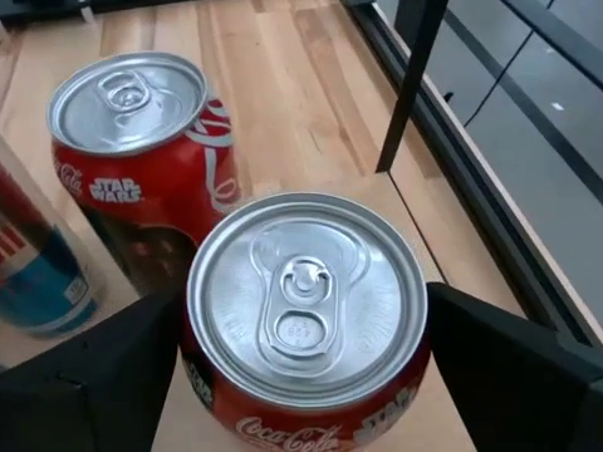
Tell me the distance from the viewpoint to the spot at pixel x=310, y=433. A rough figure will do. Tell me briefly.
Around 8 centimetres.
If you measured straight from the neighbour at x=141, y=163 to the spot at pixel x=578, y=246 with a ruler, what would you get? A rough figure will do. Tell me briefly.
My estimate is 151 centimetres.
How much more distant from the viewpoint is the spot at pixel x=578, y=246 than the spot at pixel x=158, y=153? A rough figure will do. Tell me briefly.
About 120 centimetres.
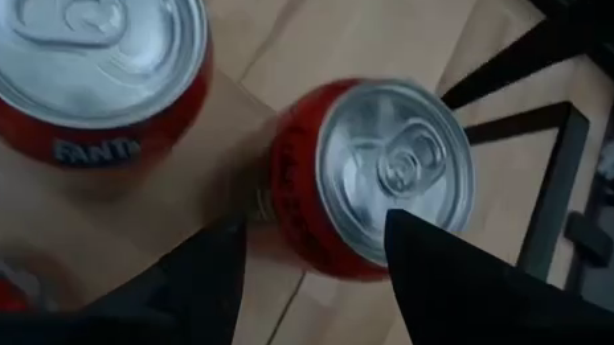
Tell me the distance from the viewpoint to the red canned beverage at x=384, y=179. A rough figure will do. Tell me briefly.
Around 13 centimetres.
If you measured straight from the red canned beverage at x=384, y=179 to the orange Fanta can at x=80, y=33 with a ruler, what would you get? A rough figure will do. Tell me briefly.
My estimate is 9 centimetres.
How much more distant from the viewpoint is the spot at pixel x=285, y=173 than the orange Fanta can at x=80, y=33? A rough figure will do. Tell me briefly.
About 3 centimetres.
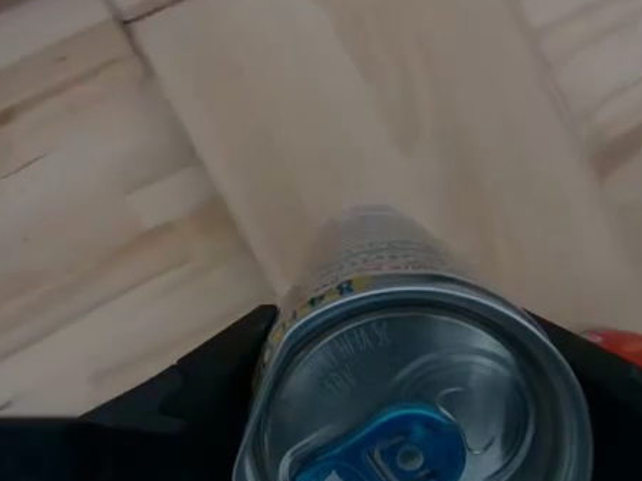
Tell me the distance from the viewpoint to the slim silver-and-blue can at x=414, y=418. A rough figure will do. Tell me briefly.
Around 6 centimetres.
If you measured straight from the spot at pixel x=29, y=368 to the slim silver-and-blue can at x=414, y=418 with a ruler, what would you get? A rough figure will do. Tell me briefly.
My estimate is 27 centimetres.
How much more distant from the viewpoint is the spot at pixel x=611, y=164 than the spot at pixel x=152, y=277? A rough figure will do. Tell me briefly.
About 4 centimetres.
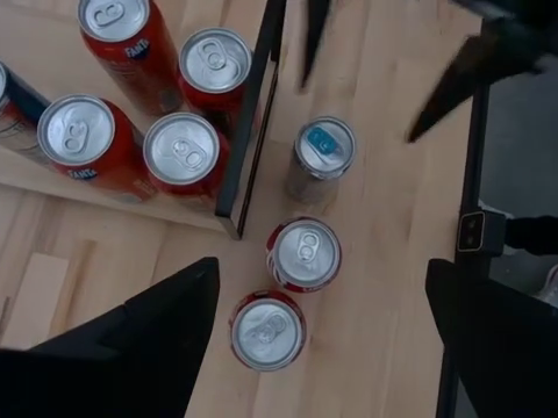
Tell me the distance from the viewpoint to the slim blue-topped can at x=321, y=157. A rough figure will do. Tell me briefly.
Around 32 centimetres.
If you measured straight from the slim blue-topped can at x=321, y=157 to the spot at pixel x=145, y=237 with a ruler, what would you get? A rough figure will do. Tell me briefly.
My estimate is 23 centimetres.
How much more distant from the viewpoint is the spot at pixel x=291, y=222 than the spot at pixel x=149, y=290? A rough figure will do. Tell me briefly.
About 24 centimetres.
